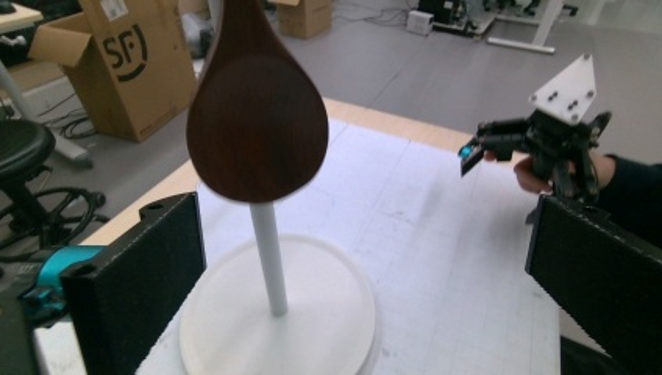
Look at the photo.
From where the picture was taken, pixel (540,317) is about 0.38 m away.
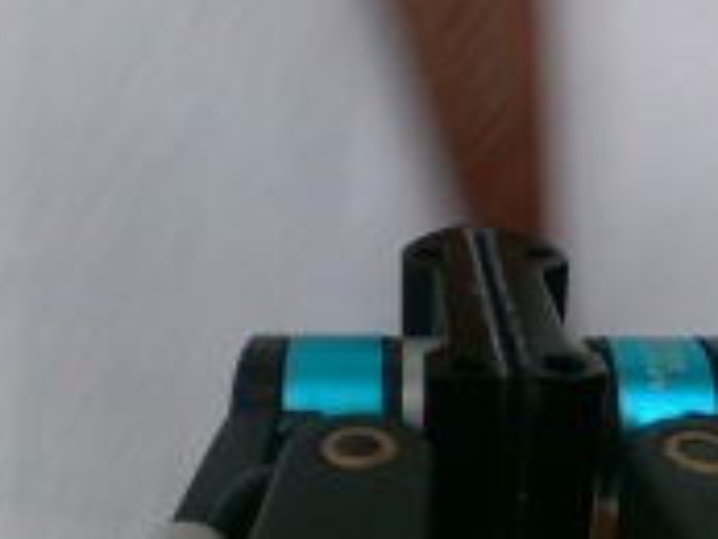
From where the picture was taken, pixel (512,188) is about 0.13 m away.
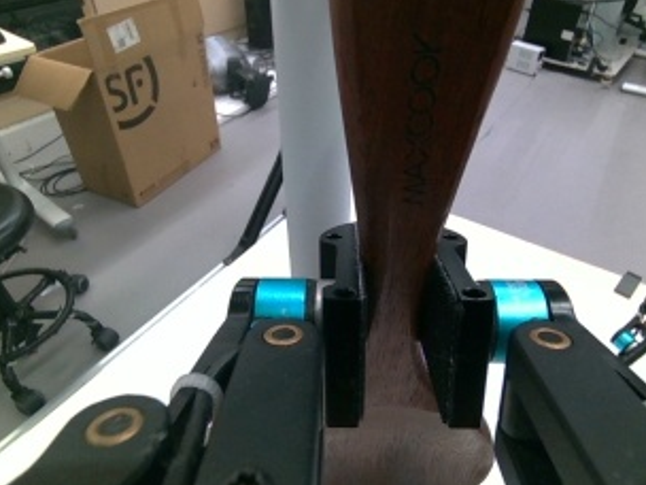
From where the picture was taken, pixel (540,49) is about 2.75 m away.
